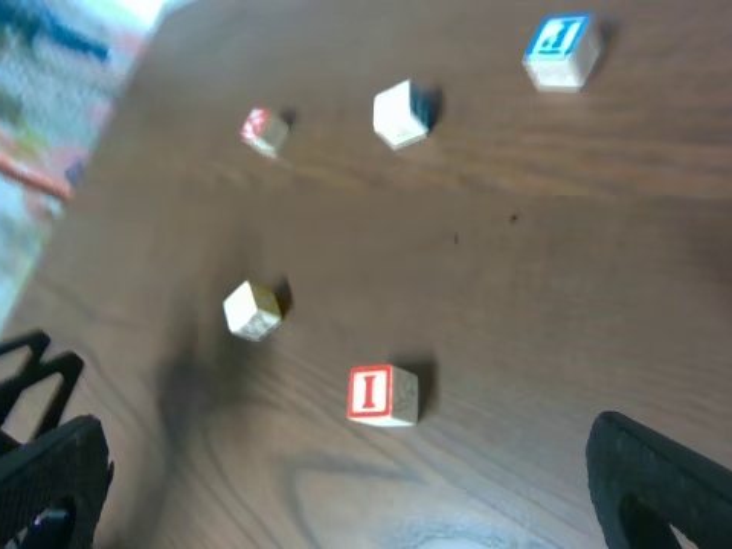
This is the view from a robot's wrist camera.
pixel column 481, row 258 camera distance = 31 cm
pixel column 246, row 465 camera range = 36 cm
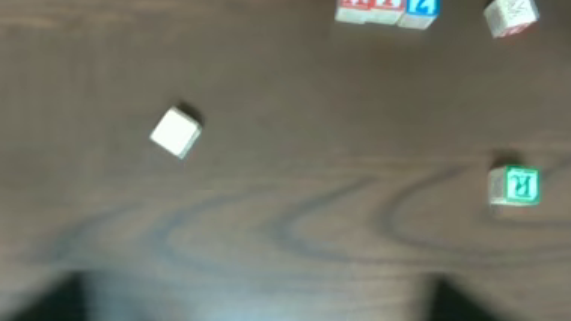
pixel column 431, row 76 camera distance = 48 cm
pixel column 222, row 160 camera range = 46 cm
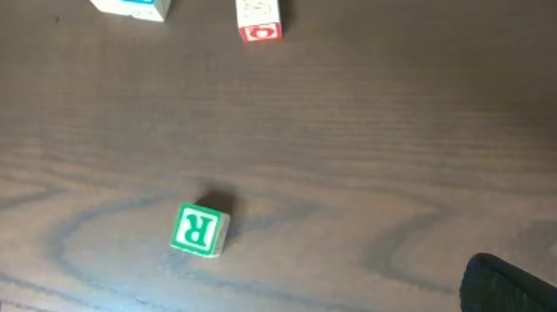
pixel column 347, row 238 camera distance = 34 cm
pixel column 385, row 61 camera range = 36 cm
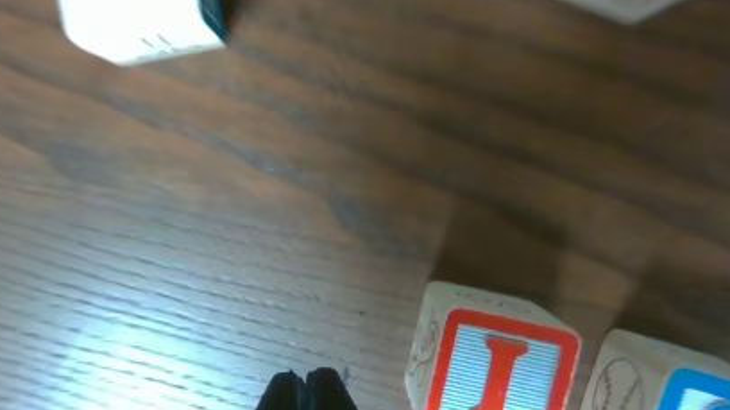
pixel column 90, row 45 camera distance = 13 cm
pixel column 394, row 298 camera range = 16 cm
